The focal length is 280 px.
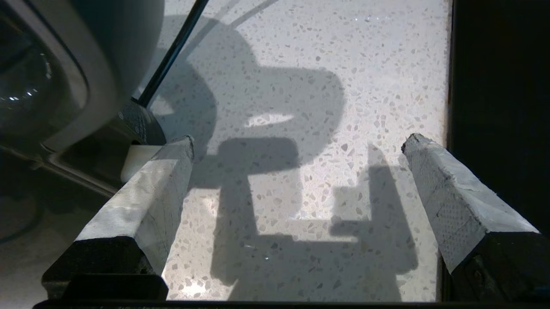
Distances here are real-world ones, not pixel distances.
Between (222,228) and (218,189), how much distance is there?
23 millimetres

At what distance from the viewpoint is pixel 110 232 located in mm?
76

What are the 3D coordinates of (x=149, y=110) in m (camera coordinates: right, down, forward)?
(-0.087, -0.033, 0.192)

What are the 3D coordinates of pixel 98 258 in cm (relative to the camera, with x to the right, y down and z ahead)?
(-4.4, 2.5, 6.9)

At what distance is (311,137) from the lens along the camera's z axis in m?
0.17

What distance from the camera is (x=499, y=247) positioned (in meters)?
0.07

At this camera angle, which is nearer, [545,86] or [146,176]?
[146,176]

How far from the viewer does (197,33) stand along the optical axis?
0.22 metres

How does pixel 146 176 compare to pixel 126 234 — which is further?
pixel 146 176

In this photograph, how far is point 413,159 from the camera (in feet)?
0.40

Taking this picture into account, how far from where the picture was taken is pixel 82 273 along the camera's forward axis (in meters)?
0.07

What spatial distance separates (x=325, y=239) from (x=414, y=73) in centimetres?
12.5

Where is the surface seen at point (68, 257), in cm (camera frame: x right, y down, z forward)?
(-5.2, 2.5, 7.0)

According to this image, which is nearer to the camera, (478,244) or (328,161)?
(478,244)

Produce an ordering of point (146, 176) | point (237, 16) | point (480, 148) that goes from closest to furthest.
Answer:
point (146, 176), point (480, 148), point (237, 16)

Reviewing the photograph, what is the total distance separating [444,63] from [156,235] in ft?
0.65

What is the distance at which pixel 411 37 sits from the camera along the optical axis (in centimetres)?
19.7

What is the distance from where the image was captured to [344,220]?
14.9 centimetres

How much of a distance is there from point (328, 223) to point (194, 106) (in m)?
0.12

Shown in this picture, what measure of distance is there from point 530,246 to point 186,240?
0.466 feet

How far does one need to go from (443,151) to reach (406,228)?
0.167ft

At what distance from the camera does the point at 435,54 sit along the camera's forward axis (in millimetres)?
188

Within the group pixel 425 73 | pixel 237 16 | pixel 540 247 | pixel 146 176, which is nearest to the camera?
pixel 540 247
